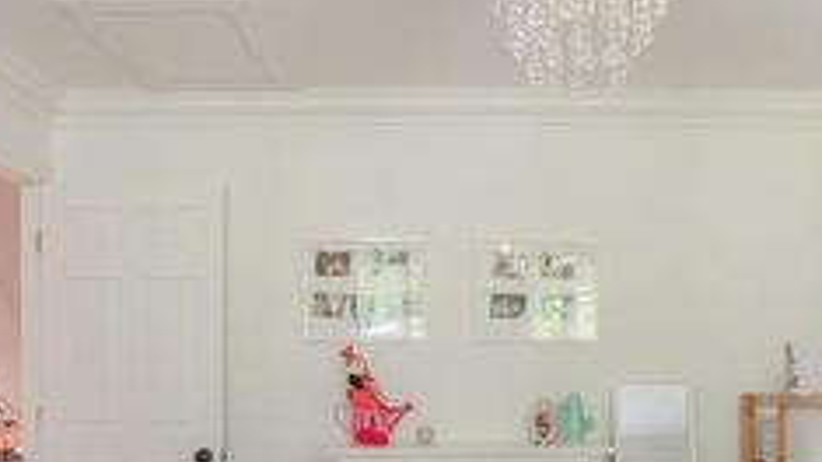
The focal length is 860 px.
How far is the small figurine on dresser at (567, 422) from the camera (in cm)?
361.7
